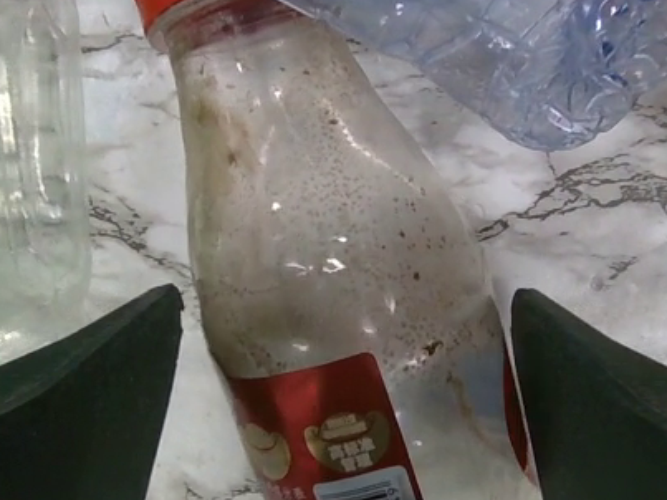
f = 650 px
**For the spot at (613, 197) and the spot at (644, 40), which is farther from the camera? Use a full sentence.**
Checking the spot at (613, 197) against the spot at (644, 40), the farther from the camera turns out to be the spot at (613, 197).

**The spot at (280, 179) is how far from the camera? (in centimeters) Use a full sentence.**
From the lens, the spot at (280, 179) is about 10.9 cm away.

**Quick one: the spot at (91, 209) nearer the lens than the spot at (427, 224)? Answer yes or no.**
No.

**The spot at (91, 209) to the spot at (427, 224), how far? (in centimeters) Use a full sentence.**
Going straight from the spot at (91, 209) to the spot at (427, 224) covers 9.9 cm.

